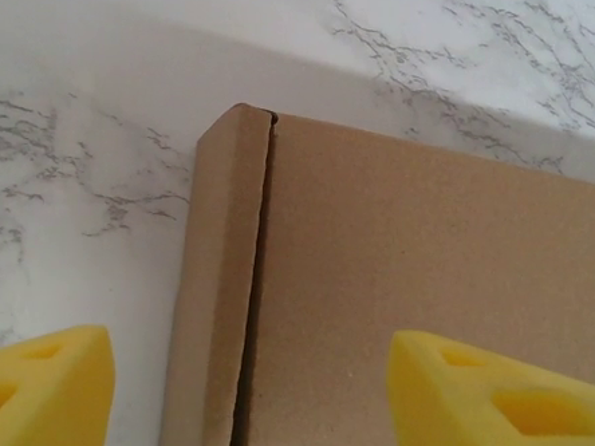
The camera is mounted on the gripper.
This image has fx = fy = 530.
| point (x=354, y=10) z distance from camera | 20 cm |
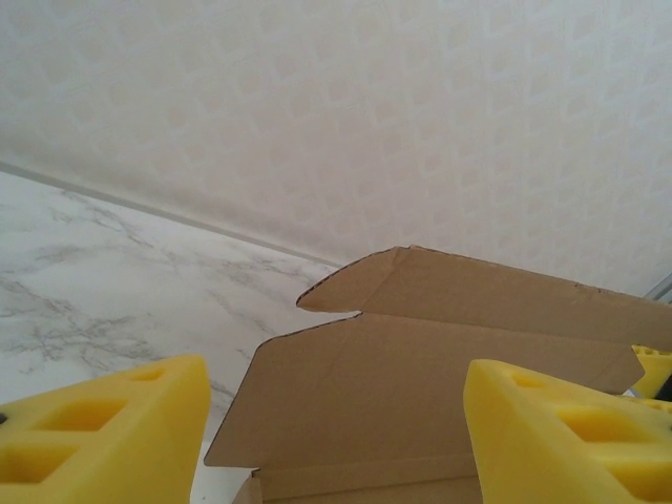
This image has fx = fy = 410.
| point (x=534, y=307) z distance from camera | 24 cm |
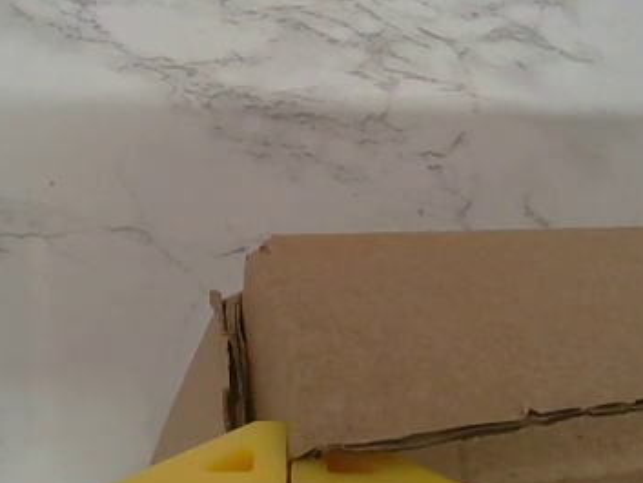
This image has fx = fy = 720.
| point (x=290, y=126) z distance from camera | 32 cm |
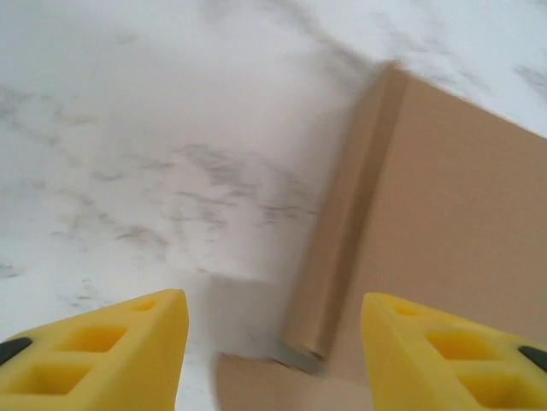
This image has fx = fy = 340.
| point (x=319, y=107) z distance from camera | 22 cm |
